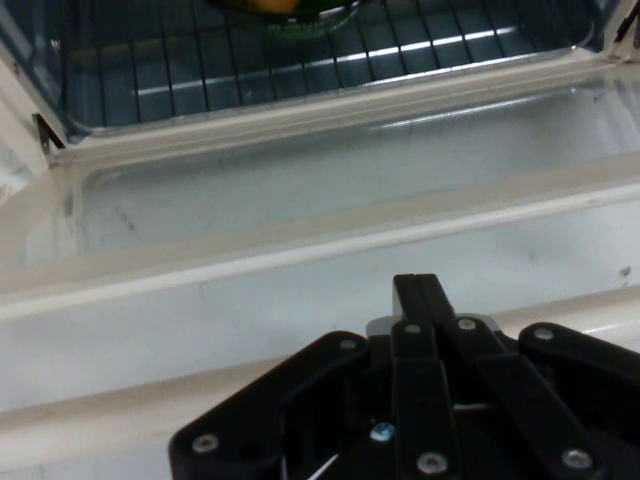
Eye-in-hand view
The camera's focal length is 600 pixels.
Input: As seen in the photo, which lies farther from the camera: the point at (201,328) or the point at (374,35)?
Output: Of the point at (201,328) and the point at (374,35), the more remote from the camera is the point at (374,35).
Input: What depth does the camera see the rack located at (299,60) at?
Output: In this image, the depth of the rack located at (299,60) is roughly 0.461 meters.
Input: Using depth, how far is the point at (315,162) from the rack located at (299,60)?
Output: The direct distance between the point at (315,162) and the rack located at (299,60) works out to 0.080 meters.
Input: From where this photo was taken, how far away is the point at (518,229)?
Output: The distance from the camera to the point at (518,229) is 0.424 meters.
